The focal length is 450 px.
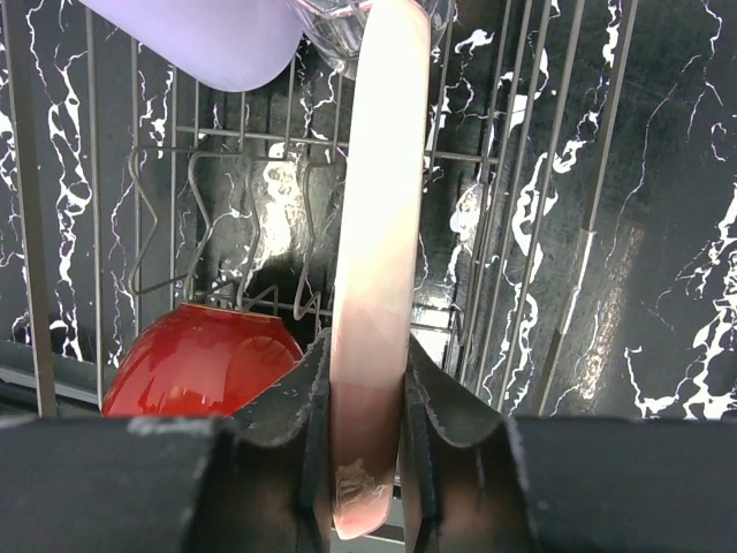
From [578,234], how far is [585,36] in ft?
0.386

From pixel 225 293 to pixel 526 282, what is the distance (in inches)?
8.40

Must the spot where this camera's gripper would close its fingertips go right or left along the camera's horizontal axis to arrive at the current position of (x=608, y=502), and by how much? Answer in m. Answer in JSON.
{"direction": "right", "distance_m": 0.018}

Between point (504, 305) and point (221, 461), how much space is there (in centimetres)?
28.4

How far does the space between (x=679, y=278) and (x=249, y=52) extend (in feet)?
0.951

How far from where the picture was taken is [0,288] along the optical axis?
35.7cm

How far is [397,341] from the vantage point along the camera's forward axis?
103 millimetres

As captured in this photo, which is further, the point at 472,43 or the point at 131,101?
the point at 131,101

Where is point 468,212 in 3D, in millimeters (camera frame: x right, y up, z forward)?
(62, 45, 296)

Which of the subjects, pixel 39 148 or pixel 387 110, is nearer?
pixel 387 110

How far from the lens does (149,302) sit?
1.125ft

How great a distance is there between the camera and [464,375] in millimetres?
321

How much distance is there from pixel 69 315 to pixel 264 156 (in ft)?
0.679

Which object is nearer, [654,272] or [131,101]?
[654,272]

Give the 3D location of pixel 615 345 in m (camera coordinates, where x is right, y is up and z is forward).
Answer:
(0.164, -0.043, 0.302)

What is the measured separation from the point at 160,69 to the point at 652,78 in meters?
0.312

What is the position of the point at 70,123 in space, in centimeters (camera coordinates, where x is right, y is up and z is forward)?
(-21.6, 11.2, 31.8)

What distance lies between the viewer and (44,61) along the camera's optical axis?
1.017ft

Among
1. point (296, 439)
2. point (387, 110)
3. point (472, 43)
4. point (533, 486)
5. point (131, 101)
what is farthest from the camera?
point (131, 101)

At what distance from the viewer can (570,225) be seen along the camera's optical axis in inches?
11.37

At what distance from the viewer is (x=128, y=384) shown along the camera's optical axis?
212 mm

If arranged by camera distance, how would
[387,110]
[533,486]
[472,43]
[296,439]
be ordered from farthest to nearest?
[472,43] → [387,110] → [296,439] → [533,486]

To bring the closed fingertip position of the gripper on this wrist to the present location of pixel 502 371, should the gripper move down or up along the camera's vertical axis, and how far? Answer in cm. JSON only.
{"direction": "down", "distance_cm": 4.4}

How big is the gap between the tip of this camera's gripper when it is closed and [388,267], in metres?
0.054

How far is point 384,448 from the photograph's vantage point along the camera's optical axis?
0.351ft

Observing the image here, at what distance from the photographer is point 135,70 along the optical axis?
30.0 cm

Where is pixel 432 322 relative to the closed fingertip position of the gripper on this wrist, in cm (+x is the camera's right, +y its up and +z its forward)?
(4.3, -0.9, 16.7)
